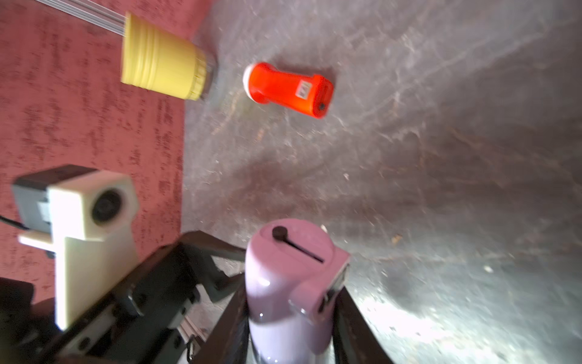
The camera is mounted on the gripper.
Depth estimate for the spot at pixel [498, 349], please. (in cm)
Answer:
~12.1 cm
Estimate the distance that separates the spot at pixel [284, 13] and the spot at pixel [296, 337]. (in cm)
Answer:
~34.0 cm
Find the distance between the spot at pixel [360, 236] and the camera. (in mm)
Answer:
~188 mm
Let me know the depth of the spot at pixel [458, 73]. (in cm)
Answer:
~14.1 cm
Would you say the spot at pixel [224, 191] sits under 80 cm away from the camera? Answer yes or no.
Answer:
yes
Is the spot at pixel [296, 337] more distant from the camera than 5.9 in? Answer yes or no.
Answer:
no
